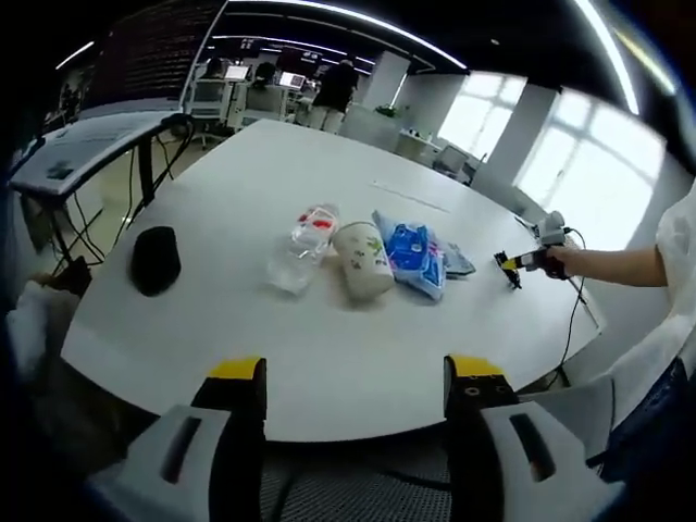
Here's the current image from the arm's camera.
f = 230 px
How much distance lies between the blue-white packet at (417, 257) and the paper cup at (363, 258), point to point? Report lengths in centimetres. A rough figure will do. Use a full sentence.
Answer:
The direct distance between the blue-white packet and the paper cup works out to 13 cm.
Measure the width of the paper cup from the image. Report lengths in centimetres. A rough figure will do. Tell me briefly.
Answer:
The paper cup is approximately 6 cm in width.
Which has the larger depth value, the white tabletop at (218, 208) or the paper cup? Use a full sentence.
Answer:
From the camera's viewpoint, the farther of the white tabletop and the paper cup is the white tabletop.
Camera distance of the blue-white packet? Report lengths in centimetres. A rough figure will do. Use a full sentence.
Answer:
The blue-white packet lies at roughly 36 cm from the camera.
